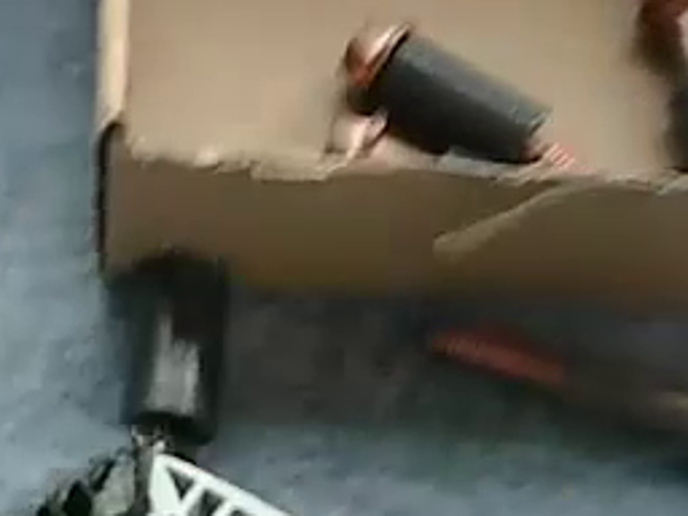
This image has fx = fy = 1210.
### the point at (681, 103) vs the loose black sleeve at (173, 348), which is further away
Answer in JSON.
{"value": "point at (681, 103)"}

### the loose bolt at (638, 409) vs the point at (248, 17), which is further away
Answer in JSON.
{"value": "point at (248, 17)"}

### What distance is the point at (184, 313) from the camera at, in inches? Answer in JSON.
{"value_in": 9.0}

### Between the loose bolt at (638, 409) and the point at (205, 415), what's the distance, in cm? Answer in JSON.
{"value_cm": 8.4}

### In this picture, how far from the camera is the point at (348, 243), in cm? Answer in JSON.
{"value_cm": 22.7}

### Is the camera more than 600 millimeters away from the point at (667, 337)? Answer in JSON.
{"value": false}

